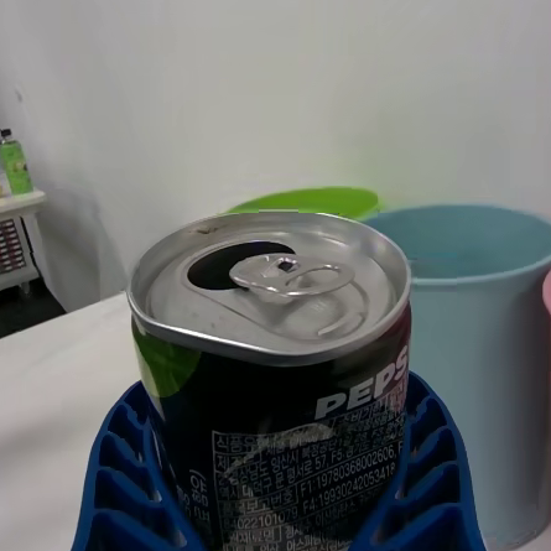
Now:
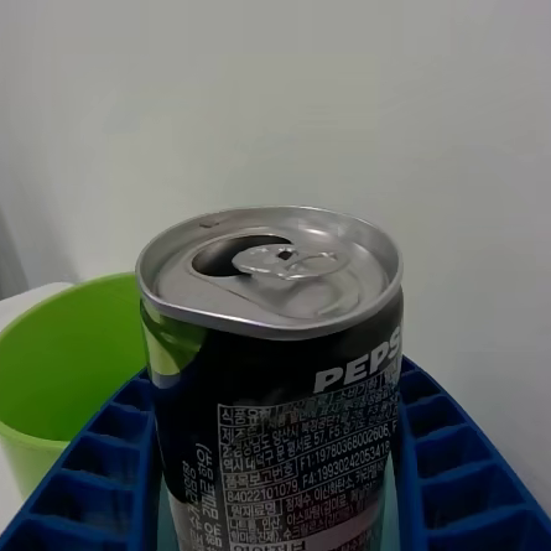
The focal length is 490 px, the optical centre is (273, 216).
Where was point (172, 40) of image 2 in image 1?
[302, 45]
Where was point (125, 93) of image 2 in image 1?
[261, 93]
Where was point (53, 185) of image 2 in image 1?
[183, 192]
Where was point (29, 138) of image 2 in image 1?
[159, 161]
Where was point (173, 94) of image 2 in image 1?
[303, 81]
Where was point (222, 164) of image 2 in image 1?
[341, 116]
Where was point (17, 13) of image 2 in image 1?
[158, 65]
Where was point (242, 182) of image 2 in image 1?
[357, 123]
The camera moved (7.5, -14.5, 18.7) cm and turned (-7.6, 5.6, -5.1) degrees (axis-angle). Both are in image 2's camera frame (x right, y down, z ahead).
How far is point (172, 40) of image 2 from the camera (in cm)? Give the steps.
Match in image 1: (302, 45)
Lens distortion: small
Without the rotation = (302, 45) rotated by (7.6, -5.6, 5.1) degrees = (273, -30)
Shift in x = 273 − 172 = 101 px
Pixels from centre = 273 − 273 = 0 px
Depth = (focal length × move right − pixels from centre × move ahead) / shift = (490 × 7.5 − 0 × 18.7) / 101 = (3675 − 0) / 101 = 3675 / 101 = 36.4 cm
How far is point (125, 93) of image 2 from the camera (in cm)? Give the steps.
Match in image 1: (261, 93)
Lens distortion: small
Without the rotation = (261, 93) rotated by (7.6, -5.6, 5.1) degrees = (226, 17)
Shift in x = 226 − 125 = 101 px
Pixels from centre = 226 − 273 = -47 px
Depth = (focal length × move right − pixels from centre × move ahead) / shift = (490 × 7.5 − (-47) × 18.7) / 101 = (3675 − (-878.9)) / 101 = 4553.9 / 101 = 45.1 cm
